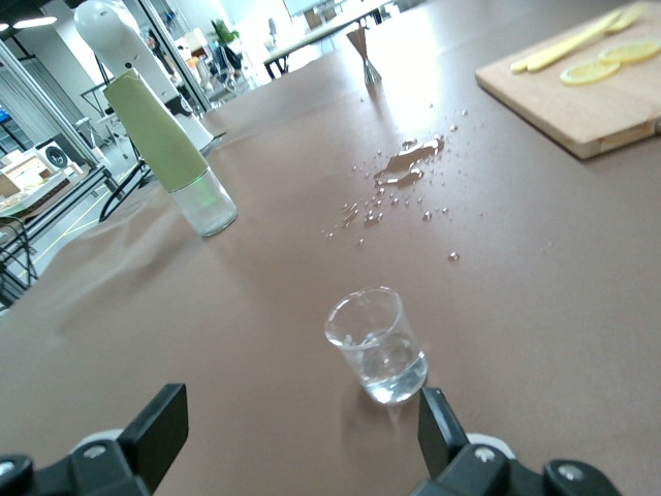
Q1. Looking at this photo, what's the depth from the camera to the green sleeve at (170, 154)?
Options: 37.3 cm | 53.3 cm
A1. 53.3 cm

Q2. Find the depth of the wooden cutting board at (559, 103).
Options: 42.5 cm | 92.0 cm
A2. 42.5 cm

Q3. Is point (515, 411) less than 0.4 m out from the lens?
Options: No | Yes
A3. Yes

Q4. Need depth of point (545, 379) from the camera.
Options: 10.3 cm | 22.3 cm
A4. 22.3 cm

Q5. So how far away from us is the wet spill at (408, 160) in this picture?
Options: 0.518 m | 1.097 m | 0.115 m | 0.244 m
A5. 0.518 m

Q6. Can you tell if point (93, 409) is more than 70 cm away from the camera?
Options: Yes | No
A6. No

